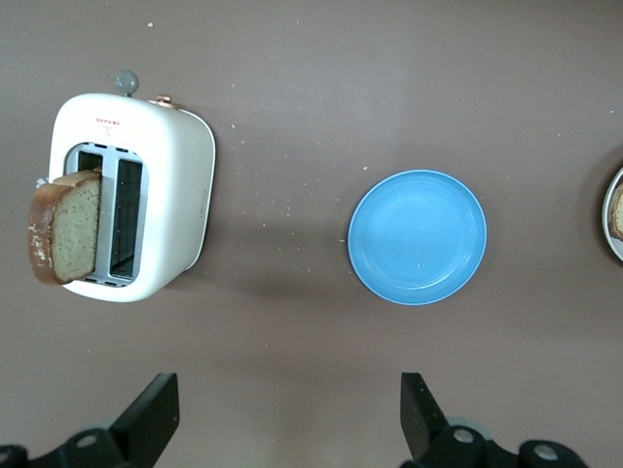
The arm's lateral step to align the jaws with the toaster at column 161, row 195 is 0.151 m to the left.
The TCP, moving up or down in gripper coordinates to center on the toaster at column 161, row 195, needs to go 0.086 m up.
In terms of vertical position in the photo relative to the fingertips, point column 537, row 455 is further down.
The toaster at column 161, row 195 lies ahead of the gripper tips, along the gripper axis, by 0.237 m.
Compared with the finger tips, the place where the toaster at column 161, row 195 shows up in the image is higher.
